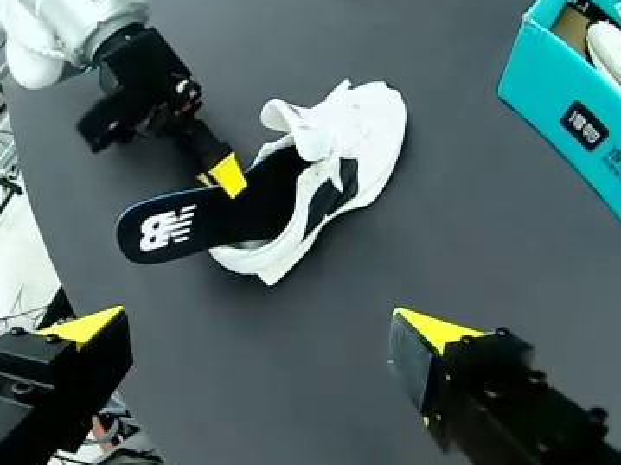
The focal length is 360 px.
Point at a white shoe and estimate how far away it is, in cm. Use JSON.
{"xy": [348, 139], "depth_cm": 37.7}
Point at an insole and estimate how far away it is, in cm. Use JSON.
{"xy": [163, 229], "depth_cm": 32.7}
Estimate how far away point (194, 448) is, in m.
0.386
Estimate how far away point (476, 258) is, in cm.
36.3
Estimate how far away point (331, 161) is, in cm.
36.5
